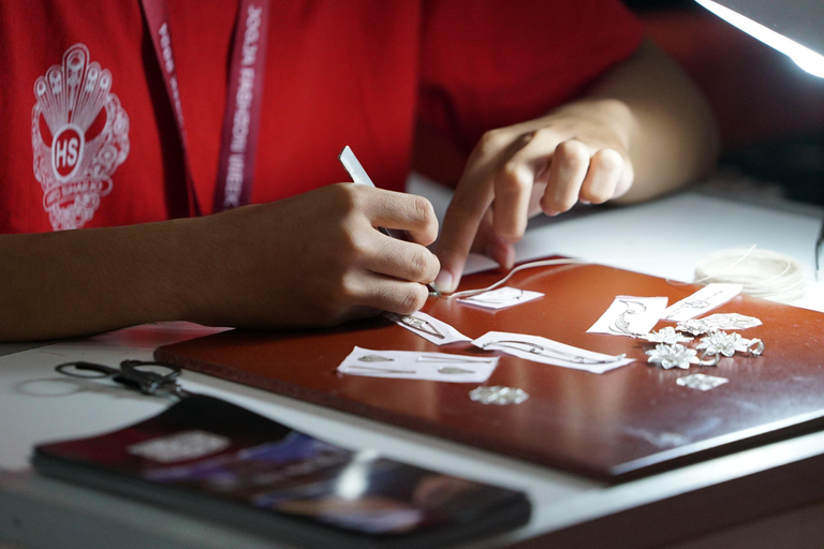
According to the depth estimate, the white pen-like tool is 87.3cm from the camera.
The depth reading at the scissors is 73.4cm.
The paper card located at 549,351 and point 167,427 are 23.3cm apart.
